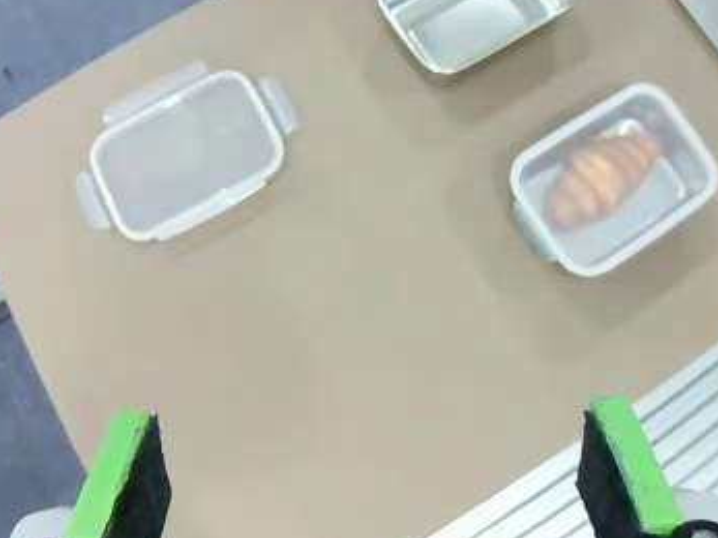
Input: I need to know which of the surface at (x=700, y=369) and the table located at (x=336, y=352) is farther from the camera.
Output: the surface at (x=700, y=369)
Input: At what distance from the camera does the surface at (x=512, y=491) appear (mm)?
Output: 806mm
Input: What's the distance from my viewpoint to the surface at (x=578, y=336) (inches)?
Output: 27.7in
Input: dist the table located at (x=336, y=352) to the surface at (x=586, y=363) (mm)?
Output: 241mm
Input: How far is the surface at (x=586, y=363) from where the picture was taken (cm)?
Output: 69.9cm
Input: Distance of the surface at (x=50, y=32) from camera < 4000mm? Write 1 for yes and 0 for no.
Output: 1
